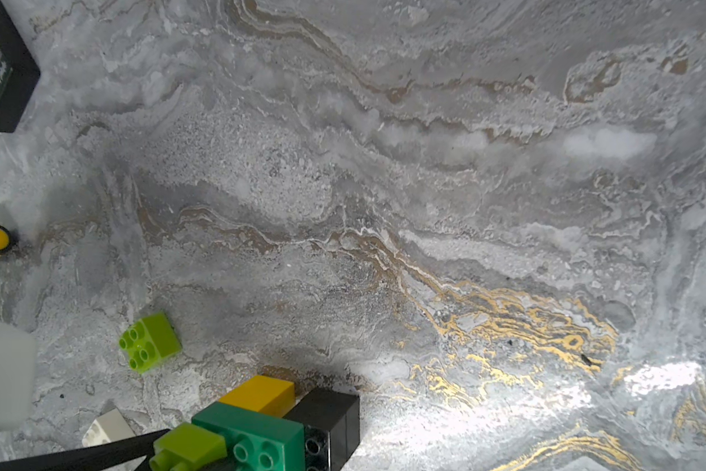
<question>To put a marker next to the yellow brick at pixel (263, 394) on the side farthest from the lime green square brick at pixel (147, 342), should it go on the left or right of the yellow brick at pixel (263, 394) in the photo?</question>
<answer>right</answer>
<question>When passing the lime green square brick at pixel (147, 342) over to the yellow brick at pixel (263, 394), does the object travel leftward in the photo?</question>
<answer>no</answer>
